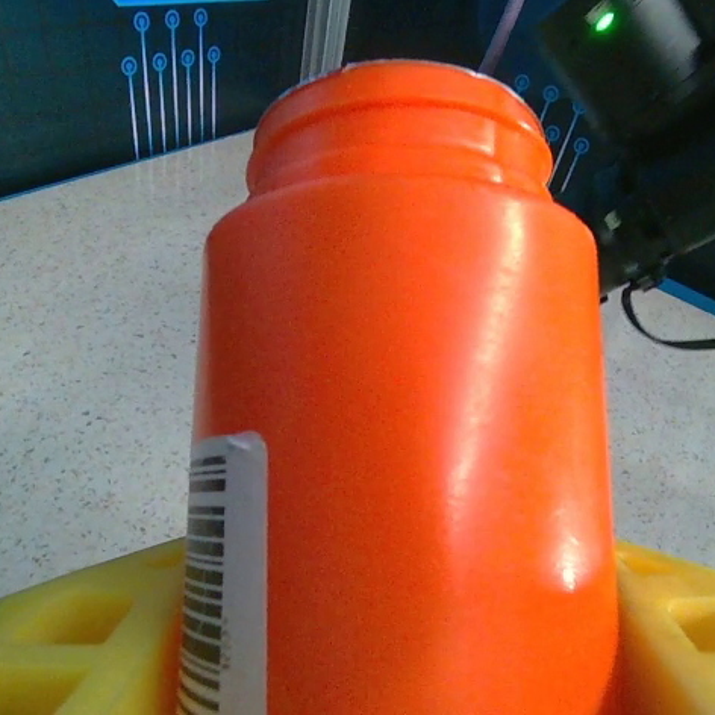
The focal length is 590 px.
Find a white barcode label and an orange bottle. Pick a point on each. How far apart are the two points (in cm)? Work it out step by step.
White barcode label: at (223, 609), depth: about 5.7 cm
Orange bottle: at (402, 352), depth: about 5.7 cm
Offset across the image: about 3.1 cm
Depth offset = 5.7 - 5.7 = 0.0 cm
Total distance = sqrt(offset across the image^2 + depth offset^2) = sqrt(3.1^2 + 0.0^2) = 3.1 cm
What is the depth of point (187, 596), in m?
0.064
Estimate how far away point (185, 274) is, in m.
0.487
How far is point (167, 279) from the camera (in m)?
0.477
